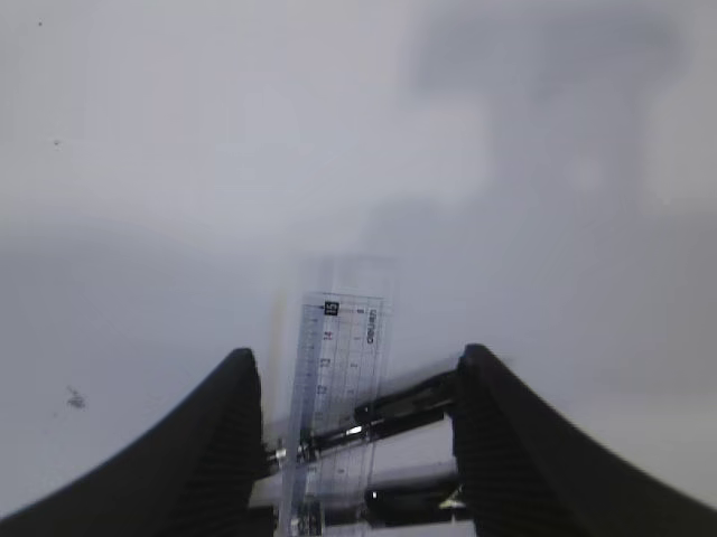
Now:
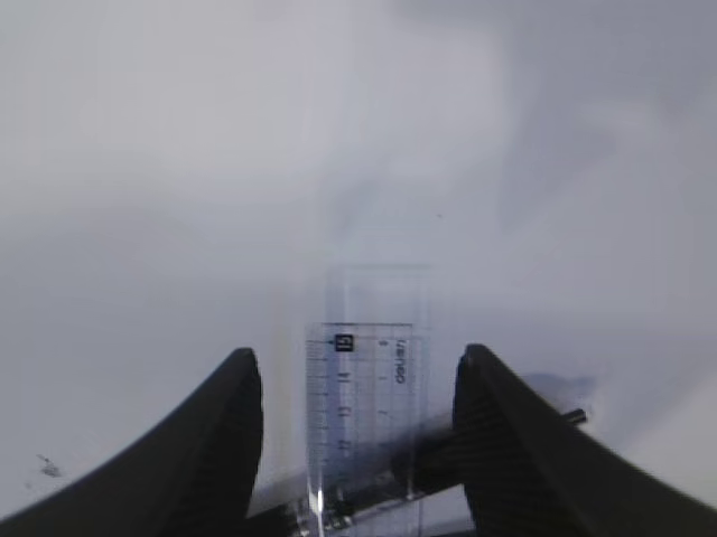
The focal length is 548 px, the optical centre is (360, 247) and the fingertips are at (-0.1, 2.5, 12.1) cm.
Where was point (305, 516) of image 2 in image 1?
[283, 451]
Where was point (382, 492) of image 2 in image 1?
[347, 436]
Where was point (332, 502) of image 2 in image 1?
[306, 439]
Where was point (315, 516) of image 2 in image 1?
[291, 450]
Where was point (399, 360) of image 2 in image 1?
[370, 325]
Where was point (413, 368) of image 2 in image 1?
[380, 333]
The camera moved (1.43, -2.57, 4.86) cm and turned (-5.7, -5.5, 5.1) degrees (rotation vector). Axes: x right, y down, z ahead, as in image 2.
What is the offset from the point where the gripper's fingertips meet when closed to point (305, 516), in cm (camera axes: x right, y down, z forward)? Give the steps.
Match in image 1: (283, 451)
Lens distortion: small
Corrected for the turn = (283, 451) rotated by (5.7, 5.5, -5.1) degrees = (353, 393)
Parallax in y = 393 - 516 = -123 px
Pixels from centre = 393 - 247 = 146 px
Depth = (focal length × move down - pixels from centre × move ahead) / parallax = (548 × (-2.57) - 146 × 4.86) / (-123) = (-1408.36 - 709.56) / (-123) = -2117.92 / (-123) = 17.2 cm
Right of the camera = (x - centre x) × depth / focal length = (305 - 360) × 17.2 / 548 = -1.7 cm
Down from the camera = (y - centre y) × depth / focal length = (516 - 247) × 17.2 / 548 = 8.4 cm
From the fingertips = (right, down, depth) - fingertips = (-1.7, 8.4, 17.2) - (-0.1, 2.5, 12.1) = (-1.6, 5.9, 5.1) cm
If I closed now, would that point be between the fingertips? no
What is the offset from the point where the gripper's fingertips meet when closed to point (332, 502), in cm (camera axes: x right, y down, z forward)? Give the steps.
Match in image 1: (306, 439)
Lens distortion: small
Corrected for the turn = (306, 439) rotated by (5.7, 5.5, -5.1) degrees = (374, 381)
Parallax in y = 381 - 502 = -121 px
Pixels from centre = 381 - 247 = 134 px
Depth = (focal length × move down - pixels from centre × move ahead) / parallax = (548 × (-2.57) - 134 × 4.86) / (-121) = (-1408.36 - 651.24) / (-121) = -2059.6 / (-121) = 17.0 cm
Right of the camera = (x - centre x) × depth / focal length = (332 - 360) × 17.0 / 548 = -0.9 cm
Down from the camera = (y - centre y) × depth / focal length = (502 - 247) × 17.0 / 548 = 7.9 cm
From the fingertips = (right, down, depth) - fingertips = (-0.9, 7.9, 17.0) - (-0.1, 2.5, 12.1) = (-0.8, 5.4, 4.9) cm
If I closed now, would that point be between the fingertips? no
